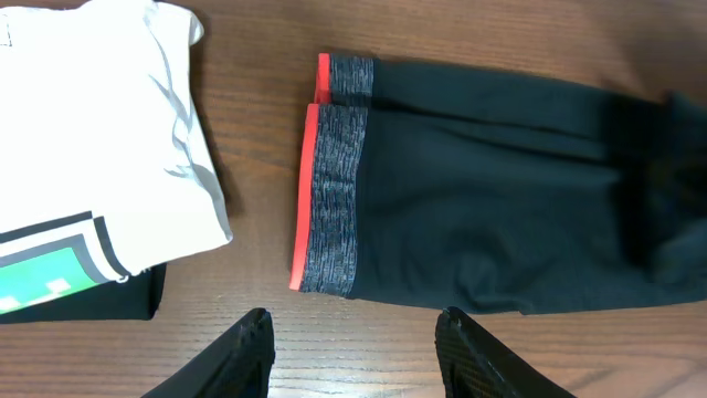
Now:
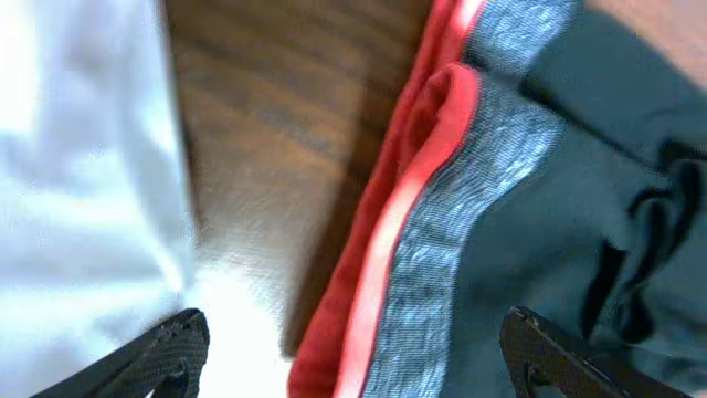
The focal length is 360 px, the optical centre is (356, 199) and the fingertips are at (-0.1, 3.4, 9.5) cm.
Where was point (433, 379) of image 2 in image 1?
[349, 246]
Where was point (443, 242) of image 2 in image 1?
[340, 180]
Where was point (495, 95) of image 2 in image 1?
[328, 108]
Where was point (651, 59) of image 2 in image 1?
[460, 72]
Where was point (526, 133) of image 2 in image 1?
[351, 118]
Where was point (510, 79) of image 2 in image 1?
[363, 103]
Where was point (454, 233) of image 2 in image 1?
[346, 176]
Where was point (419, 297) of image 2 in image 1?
[332, 206]
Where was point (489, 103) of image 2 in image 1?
[325, 111]
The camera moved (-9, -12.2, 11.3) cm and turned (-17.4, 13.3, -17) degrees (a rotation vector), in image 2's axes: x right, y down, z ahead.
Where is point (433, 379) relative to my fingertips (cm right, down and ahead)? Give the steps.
Same point in image 1: (349, 246)
Lens distortion: small
Corrected for the turn = (349, 246) rotated by (17.4, -13.3, 17) degrees = (266, 119)
Disparity in y = 119 - 379 = -260 px
Pixels from centre = 119 - 199 = -80 px
Depth = (focal length * move down - pixels from centre * move ahead) / disparity = (360 * (-12.2) - (-80) * 11.3) / (-260) = (-4392 - (-904)) / (-260) = -3488 / (-260) = 13.4 cm
Right of the camera = (x - centre x) * depth / focal length = (433 - 356) * 13.4 / 360 = 2.9 cm
Down from the camera = (y - centre y) * depth / focal length = (379 - 199) * 13.4 / 360 = 6.7 cm
From the fingertips = (right, down, depth) - fingertips = (2.9, 6.7, 13.4) - (-0.1, 3.4, 9.5) = (3.0, 3.3, 3.9) cm
Would closing now pinch that exact spot? no
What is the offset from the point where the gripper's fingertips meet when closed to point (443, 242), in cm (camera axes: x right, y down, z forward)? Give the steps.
Same point in image 1: (340, 180)
Lens distortion: small
Corrected for the turn = (340, 180) rotated by (17.4, -13.3, 17) degrees = (275, 45)
Disparity in y = 45 - 242 = -197 px
Pixels from centre = 45 - 199 = -154 px
Depth = (focal length * move down - pixels from centre * move ahead) / disparity = (360 * (-12.2) - (-154) * 11.3) / (-197) = (-4392 - (-1740.2)) / (-197) = -2651.8 / (-197) = 13.5 cm
Right of the camera = (x - centre x) * depth / focal length = (443 - 356) * 13.5 / 360 = 3.3 cm
Down from the camera = (y - centre y) * depth / focal length = (242 - 199) * 13.5 / 360 = 1.6 cm
From the fingertips = (right, down, depth) - fingertips = (3.3, 1.6, 13.5) - (-0.1, 3.4, 9.5) = (3.4, -1.8, 4.0) cm
Would closing now pinch that exact spot? no
